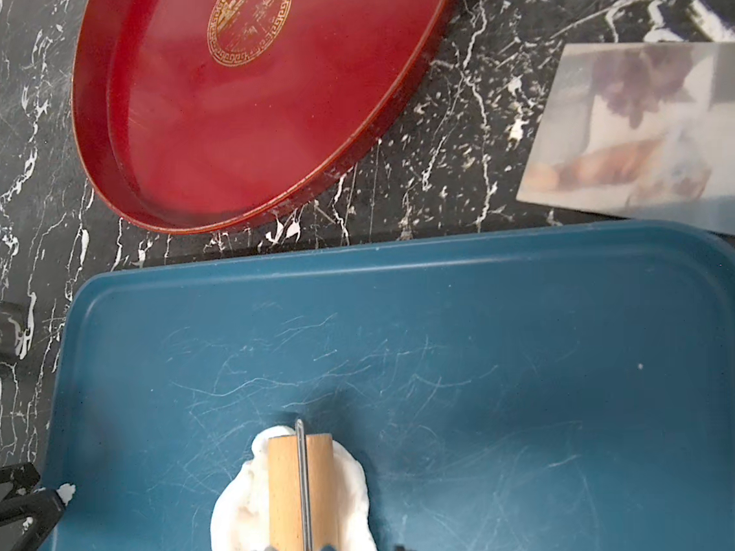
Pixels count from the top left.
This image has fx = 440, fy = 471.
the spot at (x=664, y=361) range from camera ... 0.170 m
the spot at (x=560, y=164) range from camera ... 0.208 m
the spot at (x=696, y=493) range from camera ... 0.156 m
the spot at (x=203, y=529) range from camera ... 0.224 m
